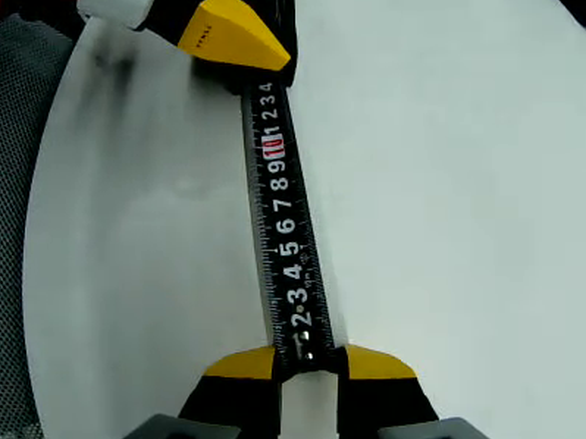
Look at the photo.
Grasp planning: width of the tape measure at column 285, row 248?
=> 2.4 cm
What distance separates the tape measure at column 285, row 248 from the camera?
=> 12.3 cm
